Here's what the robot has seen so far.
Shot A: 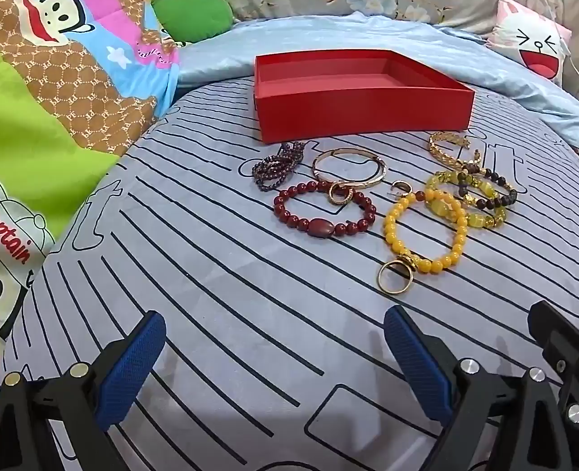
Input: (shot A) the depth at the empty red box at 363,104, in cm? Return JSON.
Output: {"result_cm": 23.9}
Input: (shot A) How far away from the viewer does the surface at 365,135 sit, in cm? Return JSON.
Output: {"result_cm": 25.8}
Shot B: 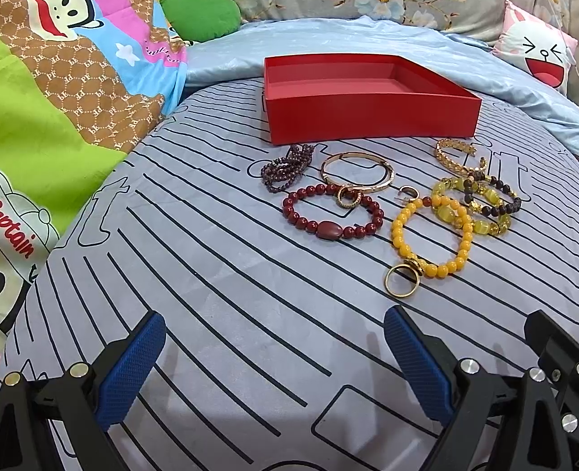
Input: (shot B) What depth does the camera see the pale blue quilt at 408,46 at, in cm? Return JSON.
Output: {"result_cm": 57.2}
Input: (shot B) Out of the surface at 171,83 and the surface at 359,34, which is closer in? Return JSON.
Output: {"result": "surface at 171,83"}
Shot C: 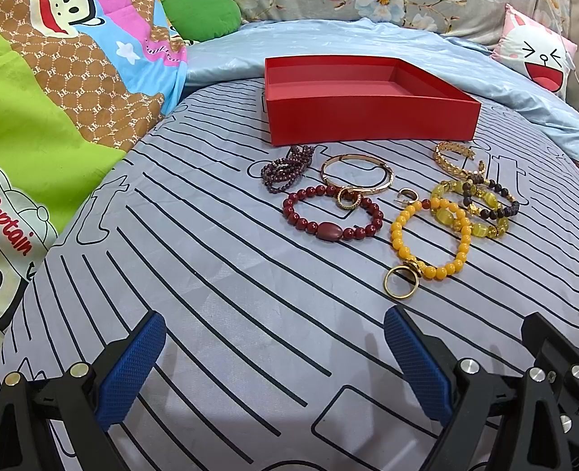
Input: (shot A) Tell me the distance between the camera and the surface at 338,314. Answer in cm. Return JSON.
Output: {"result_cm": 13.9}
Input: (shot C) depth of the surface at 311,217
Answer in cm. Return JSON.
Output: {"result_cm": 19.4}
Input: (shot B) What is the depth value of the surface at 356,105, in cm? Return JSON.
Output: {"result_cm": 23.8}
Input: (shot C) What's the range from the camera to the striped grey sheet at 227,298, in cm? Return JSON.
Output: {"result_cm": 15.2}
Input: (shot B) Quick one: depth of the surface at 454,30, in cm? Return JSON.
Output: {"result_cm": 83.0}
